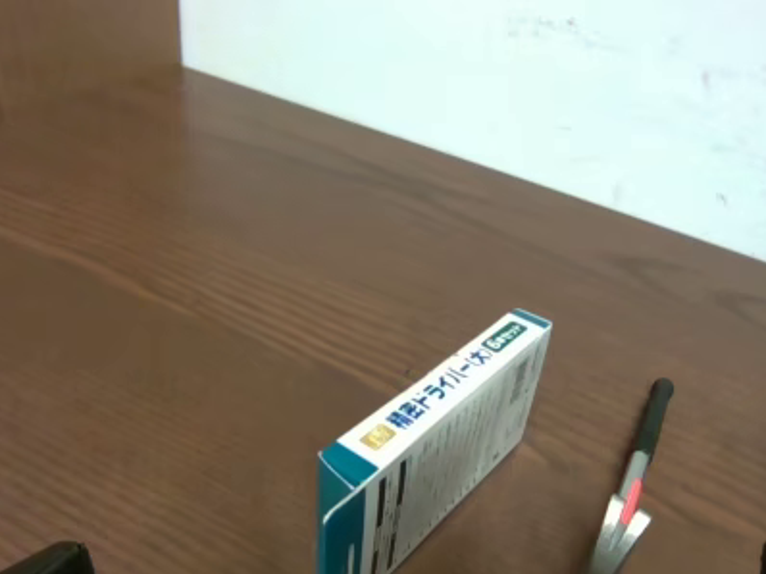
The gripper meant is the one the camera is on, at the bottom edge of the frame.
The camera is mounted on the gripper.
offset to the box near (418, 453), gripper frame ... Left by 11 mm; down by 62 mm; forward by 117 mm
